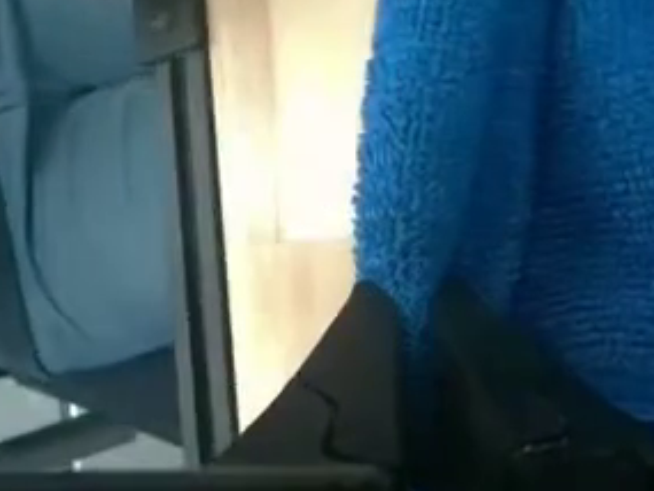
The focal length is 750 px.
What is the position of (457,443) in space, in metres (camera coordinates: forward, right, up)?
(0.077, 0.013, -0.020)

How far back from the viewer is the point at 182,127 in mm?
184

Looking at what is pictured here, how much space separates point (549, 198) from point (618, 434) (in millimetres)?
63

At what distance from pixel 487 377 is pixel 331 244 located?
0.084m

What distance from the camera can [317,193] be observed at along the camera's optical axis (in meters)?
0.159

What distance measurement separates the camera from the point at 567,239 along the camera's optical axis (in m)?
0.121

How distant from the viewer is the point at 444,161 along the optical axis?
0.355ft

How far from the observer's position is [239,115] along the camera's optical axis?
17.2cm

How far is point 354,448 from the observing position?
6.3 centimetres

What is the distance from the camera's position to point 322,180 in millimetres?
158

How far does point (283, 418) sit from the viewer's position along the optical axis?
68mm

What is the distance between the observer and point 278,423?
2.63 inches

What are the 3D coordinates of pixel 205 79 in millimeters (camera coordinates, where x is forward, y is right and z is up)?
(179, -30, 41)

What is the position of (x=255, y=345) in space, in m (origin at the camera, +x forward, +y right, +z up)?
(0.172, -0.016, -0.022)

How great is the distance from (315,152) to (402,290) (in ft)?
0.206

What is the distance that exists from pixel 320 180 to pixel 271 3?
42 millimetres

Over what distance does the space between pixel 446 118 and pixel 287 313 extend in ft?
0.232

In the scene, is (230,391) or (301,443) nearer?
(301,443)

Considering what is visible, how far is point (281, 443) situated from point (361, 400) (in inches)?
0.43
